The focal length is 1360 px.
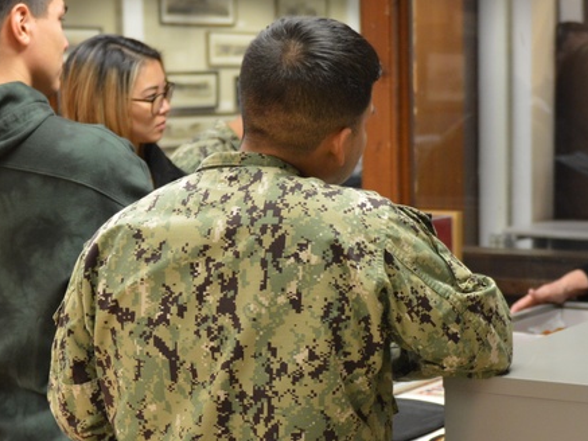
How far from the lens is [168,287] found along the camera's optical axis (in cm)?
169

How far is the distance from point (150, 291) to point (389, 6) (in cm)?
252

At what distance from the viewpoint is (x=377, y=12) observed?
4.08 metres

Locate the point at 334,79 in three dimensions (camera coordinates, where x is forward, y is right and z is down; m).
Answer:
(1.70, 0.05, -0.17)

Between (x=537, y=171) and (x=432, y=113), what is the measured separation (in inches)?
14.5

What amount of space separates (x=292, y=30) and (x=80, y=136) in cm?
52

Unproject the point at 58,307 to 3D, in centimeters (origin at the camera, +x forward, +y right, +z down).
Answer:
(208, -36, 13)

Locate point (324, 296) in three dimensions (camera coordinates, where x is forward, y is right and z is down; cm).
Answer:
(164, 4, 9)

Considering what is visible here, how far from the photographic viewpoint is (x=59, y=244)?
208 cm

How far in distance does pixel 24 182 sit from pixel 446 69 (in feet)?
7.45

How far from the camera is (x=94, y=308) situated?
1767 millimetres

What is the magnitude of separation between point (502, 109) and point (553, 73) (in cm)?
19

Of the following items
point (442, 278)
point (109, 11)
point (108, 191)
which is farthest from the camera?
point (109, 11)

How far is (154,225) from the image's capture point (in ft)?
5.59

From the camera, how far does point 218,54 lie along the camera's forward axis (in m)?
4.67

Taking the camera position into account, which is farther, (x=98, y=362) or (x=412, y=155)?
(x=412, y=155)

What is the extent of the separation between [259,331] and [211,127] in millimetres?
2863

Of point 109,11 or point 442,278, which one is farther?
point 109,11

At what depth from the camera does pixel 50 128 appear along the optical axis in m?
2.09

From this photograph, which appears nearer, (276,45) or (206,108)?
(276,45)

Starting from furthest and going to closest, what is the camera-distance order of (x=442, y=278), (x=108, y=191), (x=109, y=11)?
1. (x=109, y=11)
2. (x=108, y=191)
3. (x=442, y=278)

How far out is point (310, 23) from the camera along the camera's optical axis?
1715 millimetres

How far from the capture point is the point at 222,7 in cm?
460
